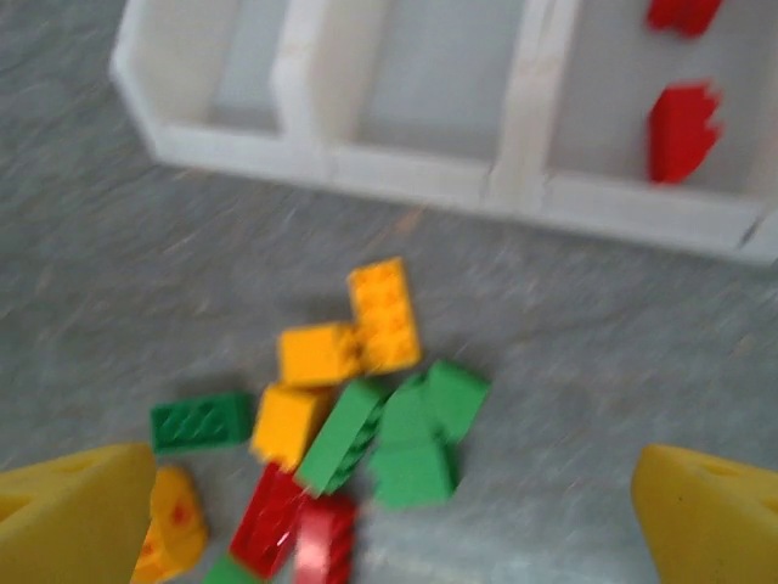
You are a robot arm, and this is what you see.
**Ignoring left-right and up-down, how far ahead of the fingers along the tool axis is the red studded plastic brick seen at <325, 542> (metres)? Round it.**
Around 0.10 m to go.

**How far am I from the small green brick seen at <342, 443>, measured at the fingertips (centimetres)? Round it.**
The gap is 18 cm.

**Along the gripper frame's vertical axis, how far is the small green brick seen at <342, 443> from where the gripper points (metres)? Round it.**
The TCP, moving up or down in the gripper's own frame to center on the small green brick seen at <342, 443>, needs to go 0.12 m down.

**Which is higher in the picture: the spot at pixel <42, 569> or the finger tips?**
In the picture, the finger tips appear higher than the spot at pixel <42, 569>.

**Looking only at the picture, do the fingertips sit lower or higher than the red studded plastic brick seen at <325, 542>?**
In the picture, the fingertips appear higher than the red studded plastic brick seen at <325, 542>.

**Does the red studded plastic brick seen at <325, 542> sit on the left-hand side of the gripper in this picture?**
Yes

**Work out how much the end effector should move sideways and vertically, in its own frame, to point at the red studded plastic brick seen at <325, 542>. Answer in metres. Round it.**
Shift 0.04 m to the left and 0.17 m down.

